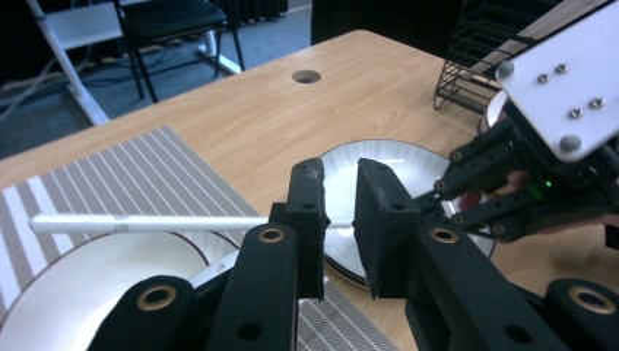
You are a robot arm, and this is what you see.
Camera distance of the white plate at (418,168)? Roughly 0.348 meters.
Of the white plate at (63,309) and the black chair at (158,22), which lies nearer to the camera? The nearer one is the white plate.
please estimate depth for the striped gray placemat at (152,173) 0.364 meters, roughly.
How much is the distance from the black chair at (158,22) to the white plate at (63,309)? 1.292 meters
